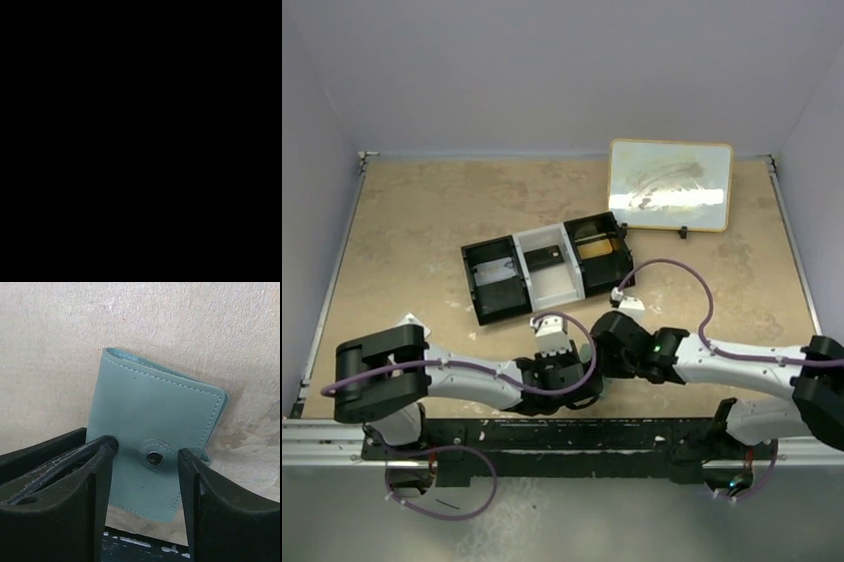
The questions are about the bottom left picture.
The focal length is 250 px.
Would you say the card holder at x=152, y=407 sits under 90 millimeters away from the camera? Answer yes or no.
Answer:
no
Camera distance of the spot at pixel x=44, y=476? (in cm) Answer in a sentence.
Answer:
The camera is separated from the spot at pixel x=44, y=476 by 12.8 centimeters.
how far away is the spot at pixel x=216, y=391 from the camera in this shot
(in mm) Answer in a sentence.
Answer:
In this image, the depth of the spot at pixel x=216, y=391 is roughly 136 millimeters.
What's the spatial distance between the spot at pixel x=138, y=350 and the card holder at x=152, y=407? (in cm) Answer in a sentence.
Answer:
The straight-line distance between the spot at pixel x=138, y=350 and the card holder at x=152, y=407 is 3.5 centimeters.
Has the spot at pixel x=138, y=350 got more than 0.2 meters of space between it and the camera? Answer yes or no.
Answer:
no
